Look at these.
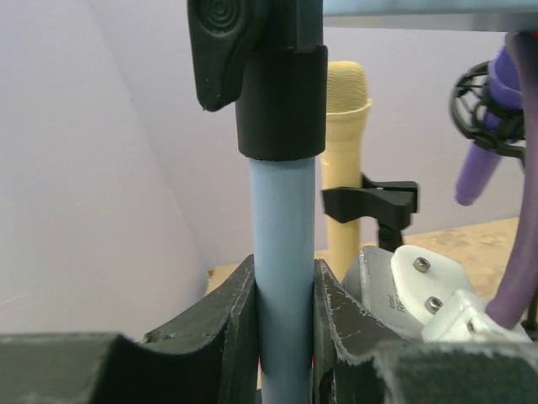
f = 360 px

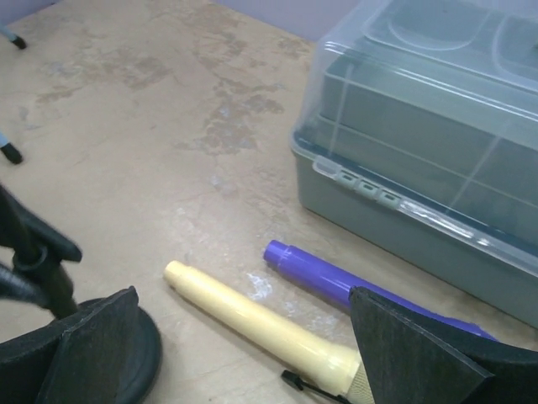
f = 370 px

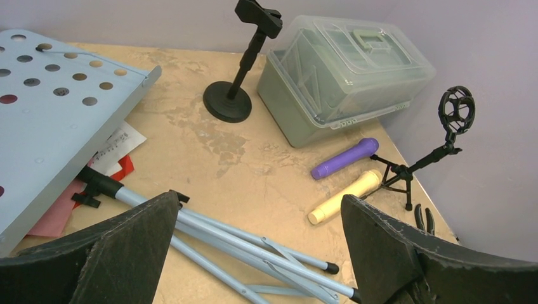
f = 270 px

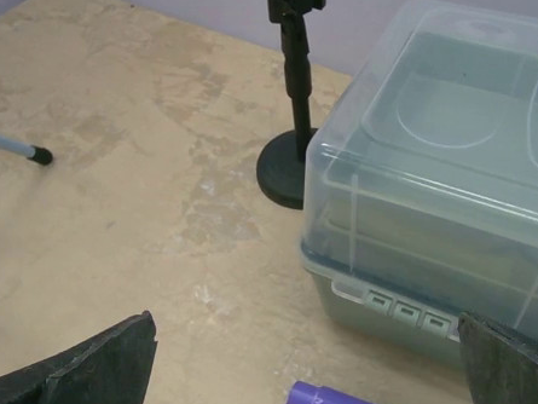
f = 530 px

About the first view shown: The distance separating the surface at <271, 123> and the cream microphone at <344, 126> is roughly twenty centimetres.
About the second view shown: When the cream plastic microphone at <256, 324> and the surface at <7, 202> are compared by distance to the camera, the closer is the surface at <7, 202>.
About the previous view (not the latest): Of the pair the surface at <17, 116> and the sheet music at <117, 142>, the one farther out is the sheet music at <117, 142>.
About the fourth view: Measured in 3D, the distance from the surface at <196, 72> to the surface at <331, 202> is forty-five centimetres.
